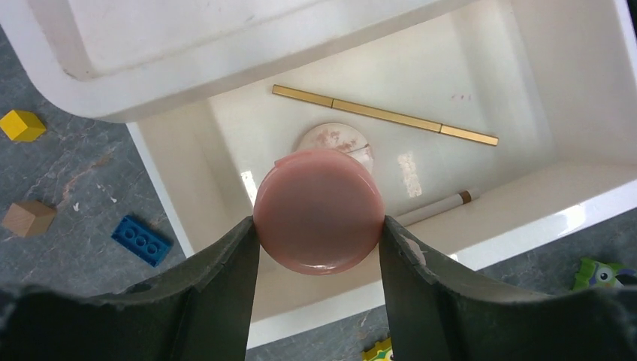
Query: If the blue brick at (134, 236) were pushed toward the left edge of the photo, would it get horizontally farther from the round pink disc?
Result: yes
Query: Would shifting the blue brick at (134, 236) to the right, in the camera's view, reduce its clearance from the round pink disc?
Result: yes
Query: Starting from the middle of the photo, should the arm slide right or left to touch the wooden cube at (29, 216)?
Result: left
